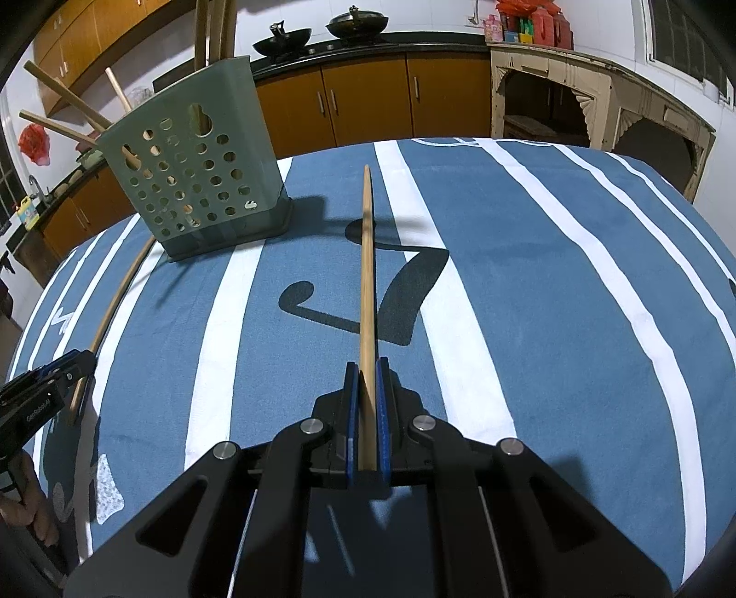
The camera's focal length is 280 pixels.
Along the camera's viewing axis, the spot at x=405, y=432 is 77mm out.
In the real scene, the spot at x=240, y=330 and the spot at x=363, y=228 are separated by 107mm, point to point.
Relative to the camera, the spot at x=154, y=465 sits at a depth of 102mm.
